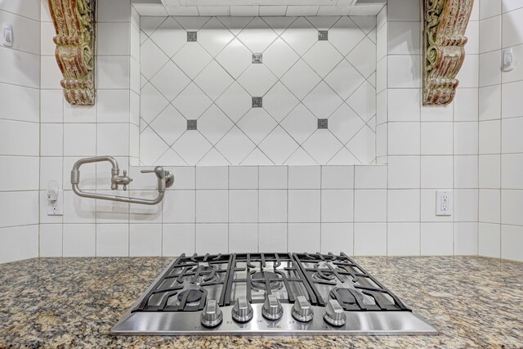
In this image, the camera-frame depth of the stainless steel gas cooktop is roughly 88 cm.
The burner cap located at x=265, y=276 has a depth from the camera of 110 cm.
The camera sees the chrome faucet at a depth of 136 cm.
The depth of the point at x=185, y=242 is 144 cm.
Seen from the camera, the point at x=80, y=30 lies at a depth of 135 cm.
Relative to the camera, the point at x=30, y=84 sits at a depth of 141 cm.
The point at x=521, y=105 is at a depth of 136 cm.
